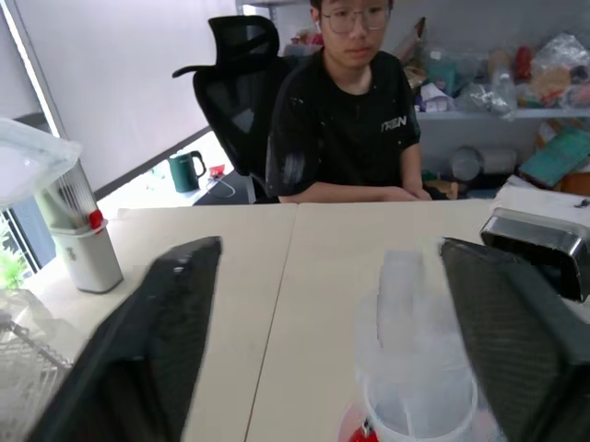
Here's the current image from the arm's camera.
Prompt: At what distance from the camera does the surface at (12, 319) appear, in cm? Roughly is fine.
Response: 26 centimetres.

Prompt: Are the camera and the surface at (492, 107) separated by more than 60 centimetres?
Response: Yes.

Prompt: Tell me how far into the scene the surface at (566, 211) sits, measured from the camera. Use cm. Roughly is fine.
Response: 15 centimetres.

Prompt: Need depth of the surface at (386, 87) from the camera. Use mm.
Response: 897 millimetres.

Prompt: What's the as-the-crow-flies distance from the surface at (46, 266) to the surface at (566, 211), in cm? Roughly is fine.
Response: 65 centimetres.

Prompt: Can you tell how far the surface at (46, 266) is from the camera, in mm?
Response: 561 millimetres.

